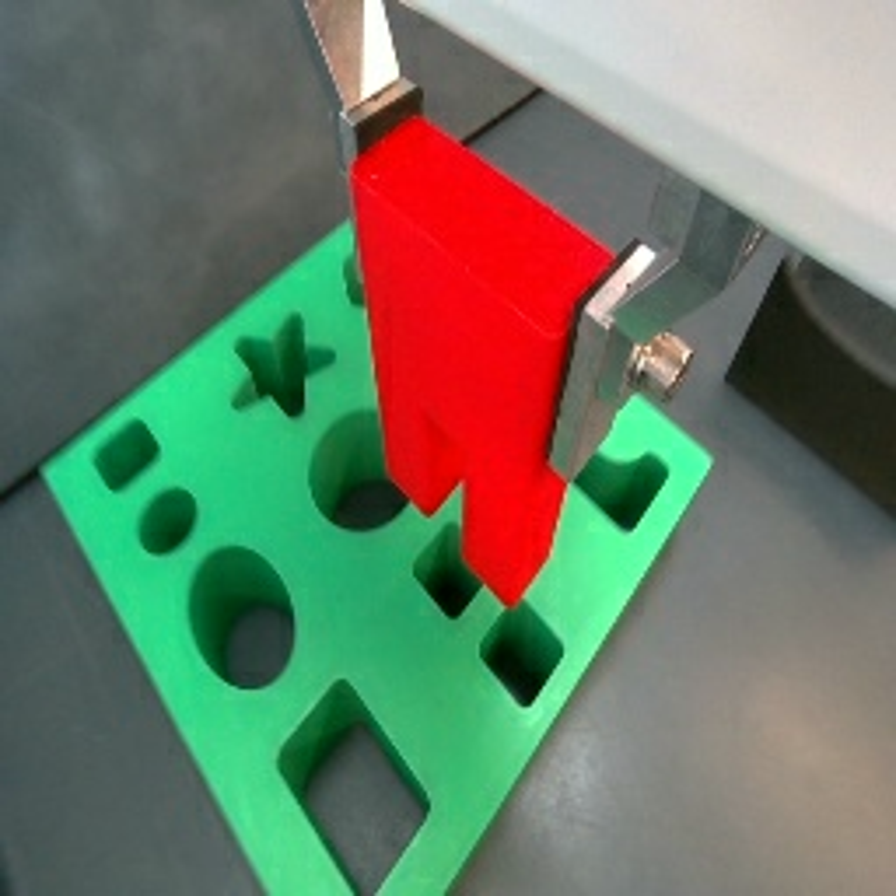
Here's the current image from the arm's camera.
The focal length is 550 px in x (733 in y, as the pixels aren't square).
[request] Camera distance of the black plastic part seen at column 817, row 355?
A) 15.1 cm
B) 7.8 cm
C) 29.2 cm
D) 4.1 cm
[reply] C)
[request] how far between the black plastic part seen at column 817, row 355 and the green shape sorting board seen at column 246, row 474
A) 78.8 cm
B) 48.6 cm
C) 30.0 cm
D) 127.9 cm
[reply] C)
